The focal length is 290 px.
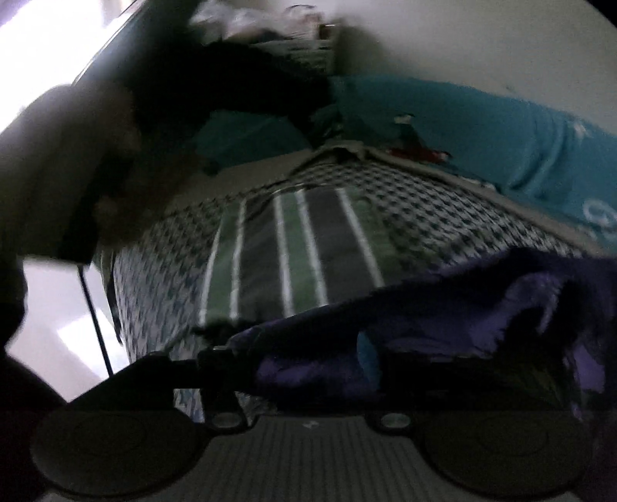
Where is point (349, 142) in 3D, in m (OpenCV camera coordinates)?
(0.082, -0.258, 0.552)

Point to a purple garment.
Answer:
(444, 309)

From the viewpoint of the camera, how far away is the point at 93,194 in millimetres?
103

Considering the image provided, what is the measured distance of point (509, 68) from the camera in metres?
0.328

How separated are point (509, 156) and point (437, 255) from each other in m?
0.242

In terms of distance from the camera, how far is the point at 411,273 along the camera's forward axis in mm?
270

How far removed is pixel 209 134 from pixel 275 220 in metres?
0.263

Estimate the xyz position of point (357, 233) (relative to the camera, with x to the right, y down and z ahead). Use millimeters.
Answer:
(45, -32, 268)

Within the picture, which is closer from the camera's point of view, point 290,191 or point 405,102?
point 290,191

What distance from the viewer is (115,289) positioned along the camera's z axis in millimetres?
312

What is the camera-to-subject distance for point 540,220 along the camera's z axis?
0.302 metres

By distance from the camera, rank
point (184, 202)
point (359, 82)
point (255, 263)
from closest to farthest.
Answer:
point (255, 263) < point (184, 202) < point (359, 82)

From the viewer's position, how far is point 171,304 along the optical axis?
26.1 centimetres

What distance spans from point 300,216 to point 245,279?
94mm

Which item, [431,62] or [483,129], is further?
[431,62]

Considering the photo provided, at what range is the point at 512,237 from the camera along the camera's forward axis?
29.3 centimetres

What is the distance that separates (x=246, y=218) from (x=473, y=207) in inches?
12.14

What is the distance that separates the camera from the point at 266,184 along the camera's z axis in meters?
0.449
